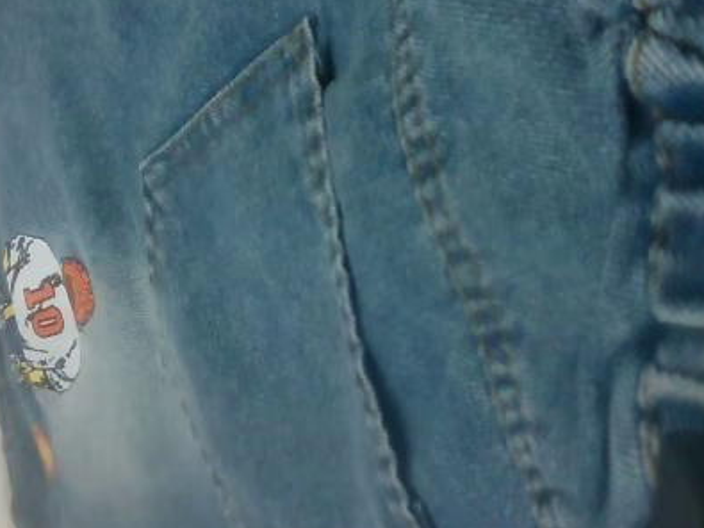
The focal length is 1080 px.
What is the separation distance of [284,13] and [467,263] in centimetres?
6.4

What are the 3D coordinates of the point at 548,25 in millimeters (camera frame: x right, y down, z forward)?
(25, -31, 140)

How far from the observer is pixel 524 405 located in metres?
0.178

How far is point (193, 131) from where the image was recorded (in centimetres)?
25.1

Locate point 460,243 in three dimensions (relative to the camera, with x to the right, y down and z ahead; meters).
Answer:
(0.018, -0.003, 0.177)

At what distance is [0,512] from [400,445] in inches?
18.03

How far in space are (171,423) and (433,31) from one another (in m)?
0.194

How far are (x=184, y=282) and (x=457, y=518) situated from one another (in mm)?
112

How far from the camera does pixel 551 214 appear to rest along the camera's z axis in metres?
0.154

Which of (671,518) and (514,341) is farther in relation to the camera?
(514,341)

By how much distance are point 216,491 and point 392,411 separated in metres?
0.112

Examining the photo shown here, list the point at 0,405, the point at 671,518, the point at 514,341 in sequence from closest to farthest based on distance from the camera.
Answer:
the point at 671,518, the point at 514,341, the point at 0,405

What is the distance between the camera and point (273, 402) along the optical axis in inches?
10.22

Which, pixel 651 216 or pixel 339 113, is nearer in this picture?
pixel 651 216

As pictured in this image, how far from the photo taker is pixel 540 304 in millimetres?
165

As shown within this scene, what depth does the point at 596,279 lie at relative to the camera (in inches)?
5.93

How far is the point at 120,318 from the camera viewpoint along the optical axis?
1.116ft

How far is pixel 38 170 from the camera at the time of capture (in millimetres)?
359

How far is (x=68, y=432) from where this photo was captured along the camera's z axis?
41.7 centimetres

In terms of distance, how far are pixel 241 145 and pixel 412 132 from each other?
67 millimetres

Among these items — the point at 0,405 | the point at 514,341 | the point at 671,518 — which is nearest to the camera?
the point at 671,518

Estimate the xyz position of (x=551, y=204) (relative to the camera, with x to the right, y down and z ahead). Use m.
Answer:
(0.028, -0.008, 0.153)
